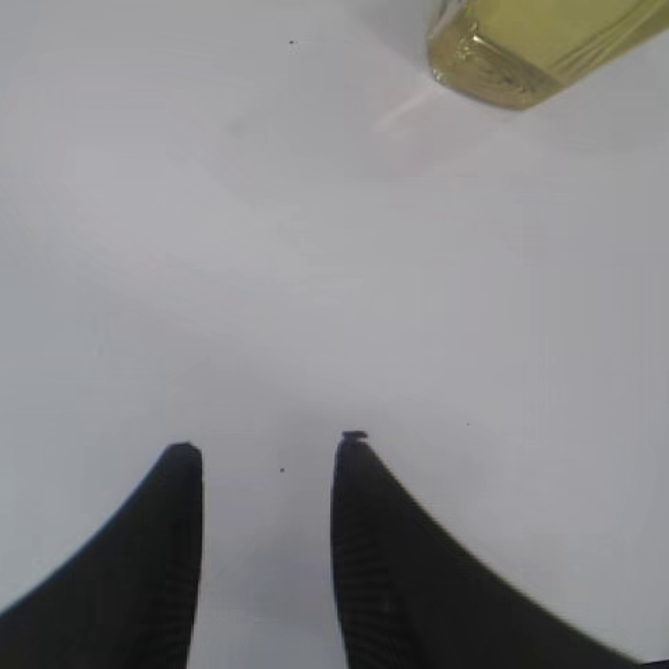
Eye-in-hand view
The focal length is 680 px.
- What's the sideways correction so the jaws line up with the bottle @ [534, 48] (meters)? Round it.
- 0.10 meters to the right
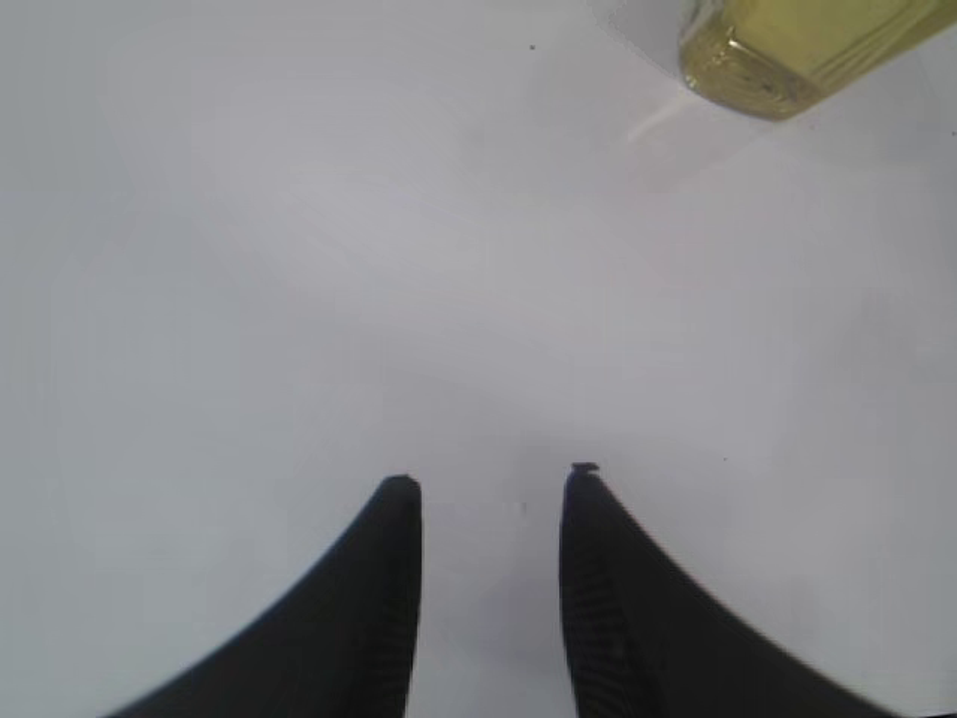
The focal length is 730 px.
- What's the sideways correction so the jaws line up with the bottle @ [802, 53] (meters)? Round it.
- 0.11 meters to the right
